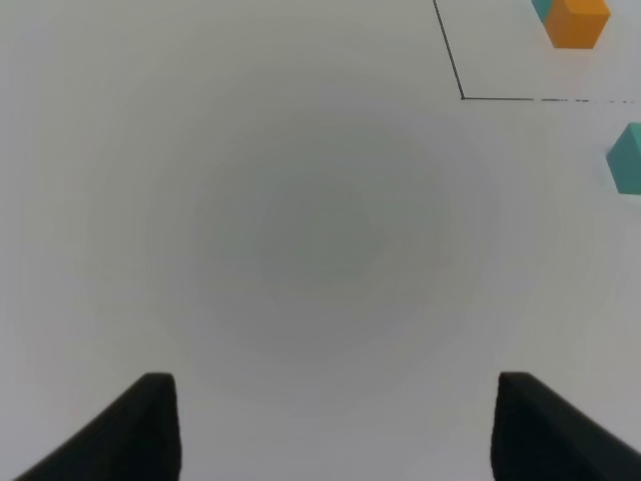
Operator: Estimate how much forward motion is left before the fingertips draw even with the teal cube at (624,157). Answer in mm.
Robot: 299
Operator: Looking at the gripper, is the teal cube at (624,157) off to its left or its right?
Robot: right
